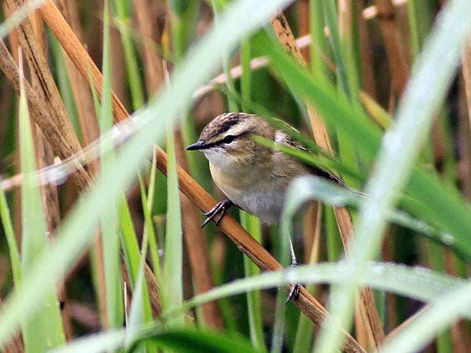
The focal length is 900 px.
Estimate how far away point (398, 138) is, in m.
0.25
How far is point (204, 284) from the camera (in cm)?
49.3
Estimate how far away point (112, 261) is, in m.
0.33
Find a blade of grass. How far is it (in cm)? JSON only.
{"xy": [172, 241], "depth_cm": 33.8}
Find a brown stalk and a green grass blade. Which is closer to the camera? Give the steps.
Brown stalk: pixel (339, 210), depth: about 42.9 cm
Green grass blade: pixel (339, 274), depth: about 27.7 cm
Compare the depths: 27.7 < 42.9
Closer: green grass blade
